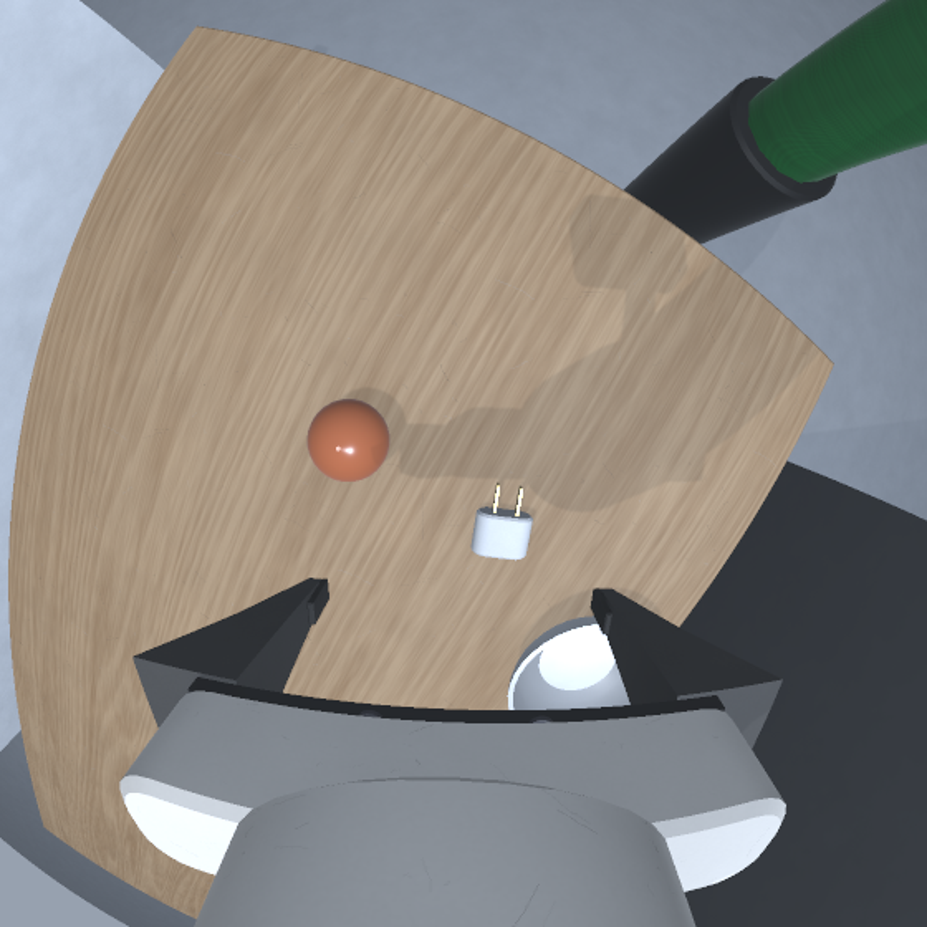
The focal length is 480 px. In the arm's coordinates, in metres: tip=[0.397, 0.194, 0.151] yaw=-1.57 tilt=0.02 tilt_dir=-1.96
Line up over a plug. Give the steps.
Plug: at (502, 530)
Where the gripper would land: (460, 500)
Gap right in the image ≈ 0.023 m
Gap up in the image ≈ -0.011 m
Image right, in the arm's axes = (cos(yaw), sin(yaw)) = (cos(-1.57), sin(-1.57)) = (0.001, -1.000)
Image up, in the arm's axes = (-sin(yaw), cos(yaw)) = (1.000, 0.001)
Move = gap right × image right + gap up × image up = 0.023 × (0.001, -1.000) + (-0.011) × (1.000, 0.001) = (-0.011, -0.023) m
Target = tip + move = (0.397, 0.194) + (-0.011, -0.023) = (0.386, 0.171) m
Length of the move = √((-0.011)² + (-0.023)²) = 0.025 m
Lined up to begin with (within 0.02 m)? 0.025 ≥ 0.02, so no
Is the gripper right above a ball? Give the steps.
Ball: at (348, 441)
Where the gripper would land: (460, 500)
Gap right in the image ≈ -0.054 m
Gap up in the image ≈ 0.041 m
Image right, in the arm's axes = (cos(yaw), sin(yaw)) = (cos(-1.57), sin(-1.57)) = (0.001, -1.000)
Image up, in the arm's axes = (-sin(yaw), cos(yaw)) = (1.000, 0.001)
Move = gap right × image right + gap up × image up = -0.054 × (0.001, -1.000) + 0.041 × (1.000, 0.001) = (0.041, 0.054) m
Target = tip + move = (0.397, 0.194) + (0.041, 0.054) = (0.438, 0.248) m
Length of the move = √(0.041² + 0.054²) = 0.068 m
Lined up (within 0.02 m)? 0.068 ≥ 0.02, so no
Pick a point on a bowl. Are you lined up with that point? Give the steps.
Bowl: at (566, 671)
Where the gripper would land: (460, 500)
Gap right in the image ≈ 0.074 m
Gap up in the image ≈ -0.118 m
Image right, in the arm's axes = (cos(yaw), sin(yaw)) = (cos(-1.57), sin(-1.57)) = (0.001, -1.000)
Image up, in the arm's axes = (-sin(yaw), cos(yaw)) = (1.000, 0.001)
Move = gap right × image right + gap up × image up = 0.074 × (0.001, -1.000) + (-0.118) × (1.000, 0.001) = (-0.118, -0.074) m
Target = tip + move = (0.397, 0.194) + (-0.118, -0.074) = (0.279, 0.120) m
Length of the move = √((-0.118)² + (-0.074)²) = 0.139 m
Lined up (within 0.02 m)? 0.139 ≥ 0.02, so no
